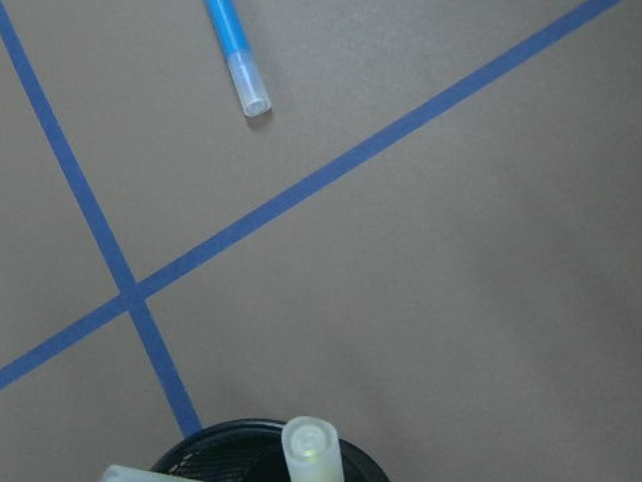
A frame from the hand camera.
What's farther from the viewpoint: point column 276, row 35 or point column 633, row 225? Point column 276, row 35
nearer the camera? point column 416, row 269 or point column 104, row 22 Point column 416, row 269
So how far away from us is point column 237, row 198 in this picture? Roughly 32.9 cm
Guess how far point column 477, row 234 is from the lens. Roughly 30.0 cm
Point column 561, row 138 — depth? Roughly 30.6 cm
